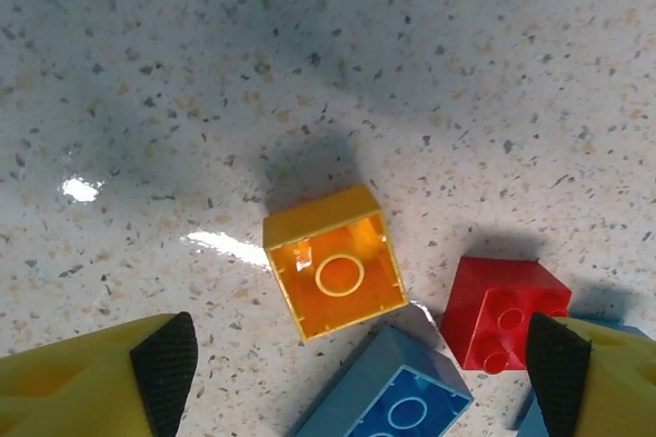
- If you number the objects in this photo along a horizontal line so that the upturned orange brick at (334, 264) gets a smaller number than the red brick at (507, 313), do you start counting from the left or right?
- Left
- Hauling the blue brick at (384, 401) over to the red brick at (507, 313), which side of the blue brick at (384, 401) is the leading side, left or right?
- Right
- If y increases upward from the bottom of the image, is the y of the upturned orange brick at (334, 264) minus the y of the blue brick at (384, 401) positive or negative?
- Positive
